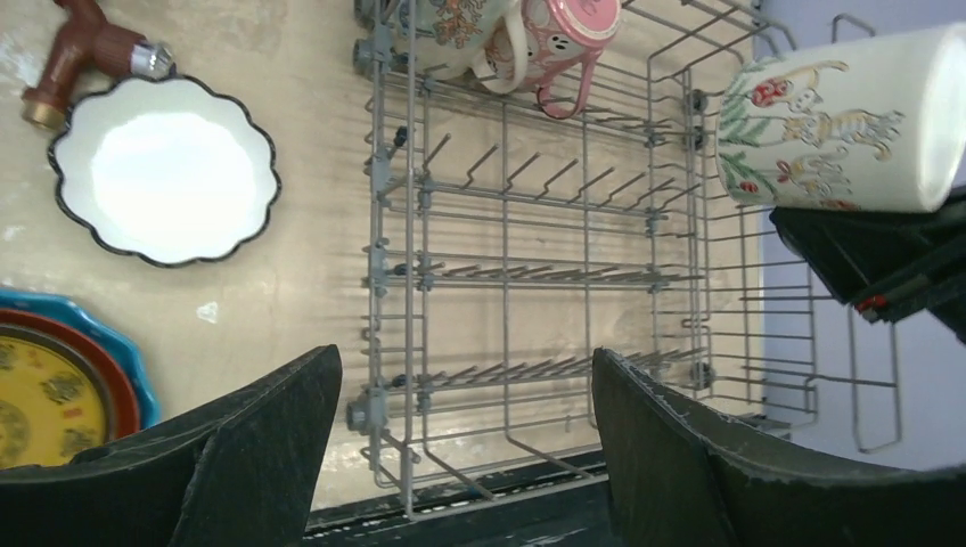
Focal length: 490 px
Locate the cream mug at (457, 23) relative to the gripper fingertips. Express the answer as x, y, z in inches on the camera axes x right, y up, z backward.
Answer: (-0.7, 8.9, -9.6)
